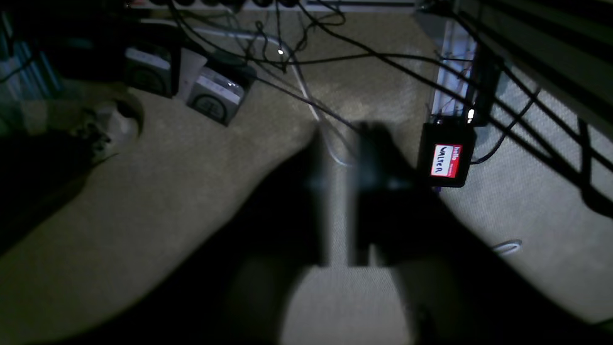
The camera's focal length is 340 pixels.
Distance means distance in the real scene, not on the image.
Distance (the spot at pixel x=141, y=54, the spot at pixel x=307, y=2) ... 0.36 m
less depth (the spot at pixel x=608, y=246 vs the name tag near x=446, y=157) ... the name tag near x=446, y=157
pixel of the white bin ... not found
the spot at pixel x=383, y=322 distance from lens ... 1.13 m
